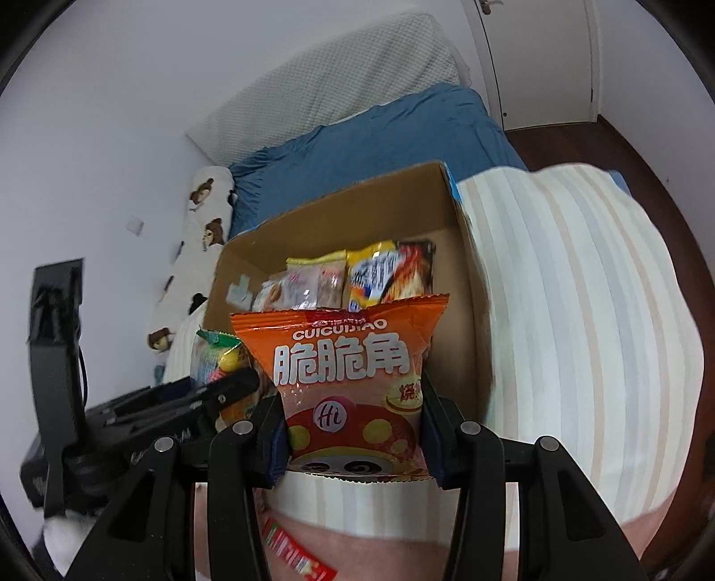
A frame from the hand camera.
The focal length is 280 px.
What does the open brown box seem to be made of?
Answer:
Cardboard
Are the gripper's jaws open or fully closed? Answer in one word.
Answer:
Open
Camera distance of the surface at column 199, row 264? [centimetres]
Answer:
approx. 118.6 centimetres
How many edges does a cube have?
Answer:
Twelve edges
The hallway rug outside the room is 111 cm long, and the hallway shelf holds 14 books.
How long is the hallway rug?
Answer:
The hallway rug is 111 cm long.
What depth would a depth sensor at the camera report for the surface at column 519, row 181? [centimetres]
Answer:
approx. 30.8 centimetres
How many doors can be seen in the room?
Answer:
One door
If I'm looking through this camera, how far away is the orange chip bag at column 346, row 371? [centimetres]
Answer:
approx. 9.2 centimetres
